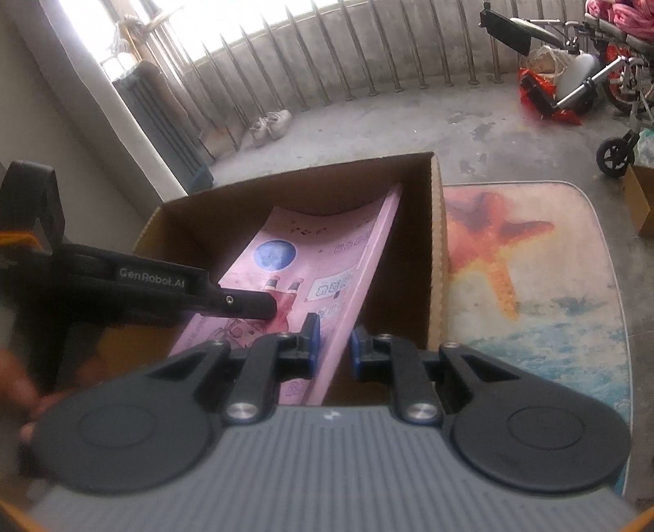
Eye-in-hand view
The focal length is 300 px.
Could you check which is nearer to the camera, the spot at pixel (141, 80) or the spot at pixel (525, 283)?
the spot at pixel (525, 283)
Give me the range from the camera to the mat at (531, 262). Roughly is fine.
10 inches
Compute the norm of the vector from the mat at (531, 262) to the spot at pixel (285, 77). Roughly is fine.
73 inches
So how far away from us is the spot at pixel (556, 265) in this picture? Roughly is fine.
9 inches
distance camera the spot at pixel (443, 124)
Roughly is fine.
50 inches
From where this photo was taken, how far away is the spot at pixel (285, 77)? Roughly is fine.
66 inches
